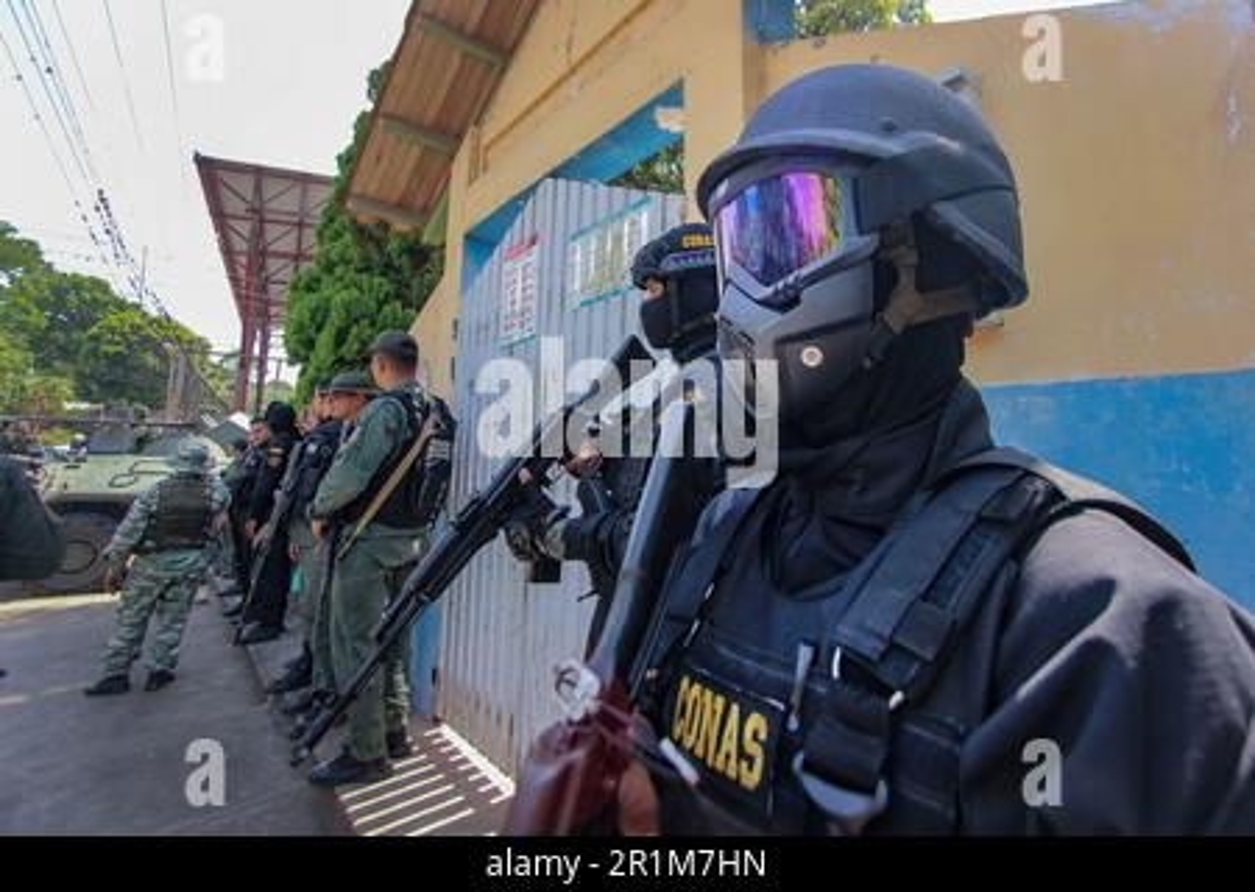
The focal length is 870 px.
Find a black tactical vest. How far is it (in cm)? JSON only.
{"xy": [843, 656], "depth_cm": 83.5}
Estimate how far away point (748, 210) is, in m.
1.06
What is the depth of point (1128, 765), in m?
0.72
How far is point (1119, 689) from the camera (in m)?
0.72
